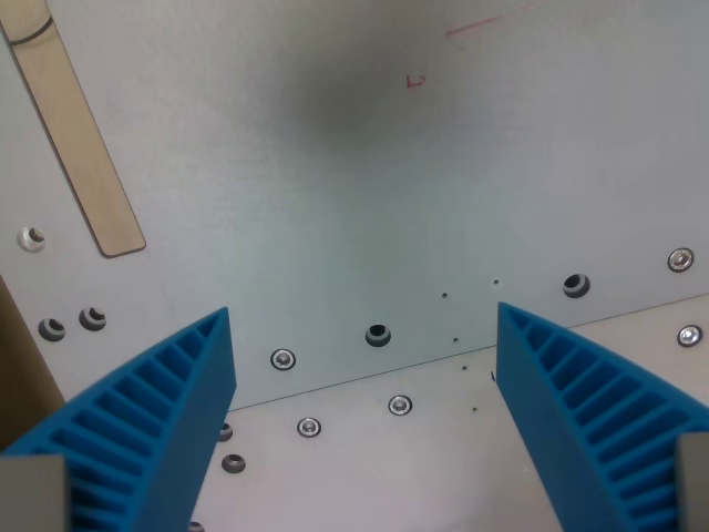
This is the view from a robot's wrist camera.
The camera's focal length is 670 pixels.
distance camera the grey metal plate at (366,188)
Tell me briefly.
33.2 centimetres, roughly.

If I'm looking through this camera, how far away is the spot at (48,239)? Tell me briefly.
33.8 centimetres, roughly.

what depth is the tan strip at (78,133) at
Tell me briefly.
31.7 centimetres.

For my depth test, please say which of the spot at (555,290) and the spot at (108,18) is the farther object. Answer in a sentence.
My answer is the spot at (555,290).

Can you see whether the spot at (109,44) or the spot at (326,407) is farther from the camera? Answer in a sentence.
The spot at (326,407) is deeper.

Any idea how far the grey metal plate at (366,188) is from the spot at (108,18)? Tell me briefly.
Roughly 13.8 centimetres in a straight line.

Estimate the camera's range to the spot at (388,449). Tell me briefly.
Looks like 39.8 centimetres.

